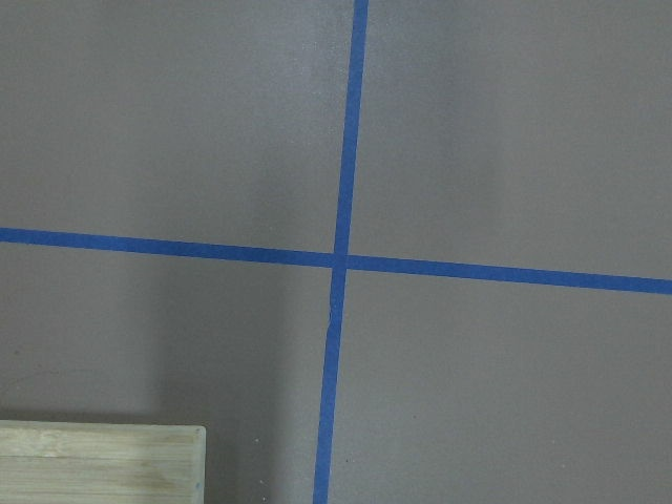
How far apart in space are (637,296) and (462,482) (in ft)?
0.59

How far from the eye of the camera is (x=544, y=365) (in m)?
0.34

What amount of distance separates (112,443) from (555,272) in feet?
1.06

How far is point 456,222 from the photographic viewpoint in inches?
13.49

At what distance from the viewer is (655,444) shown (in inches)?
13.25

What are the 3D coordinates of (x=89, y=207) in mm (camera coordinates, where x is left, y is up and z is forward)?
(174, 30, 342)

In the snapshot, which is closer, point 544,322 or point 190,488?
point 190,488

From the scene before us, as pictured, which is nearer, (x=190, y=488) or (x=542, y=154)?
(x=190, y=488)

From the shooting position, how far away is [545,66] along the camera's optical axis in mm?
347

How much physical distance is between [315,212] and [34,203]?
199 mm

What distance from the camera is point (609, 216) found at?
34.3cm

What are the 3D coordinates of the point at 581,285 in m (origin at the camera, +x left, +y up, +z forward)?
(-0.173, -0.024, 0.341)

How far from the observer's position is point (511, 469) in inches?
13.21

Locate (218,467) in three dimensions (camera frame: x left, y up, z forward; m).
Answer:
(0.081, -0.151, 0.335)

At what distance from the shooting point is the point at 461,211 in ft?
1.12

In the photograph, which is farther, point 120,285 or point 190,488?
point 120,285

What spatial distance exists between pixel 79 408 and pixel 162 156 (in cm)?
18.5

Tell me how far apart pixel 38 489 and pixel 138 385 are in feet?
0.29

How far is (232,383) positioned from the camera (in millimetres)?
337

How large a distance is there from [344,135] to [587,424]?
0.868ft

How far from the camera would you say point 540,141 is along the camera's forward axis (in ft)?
1.13
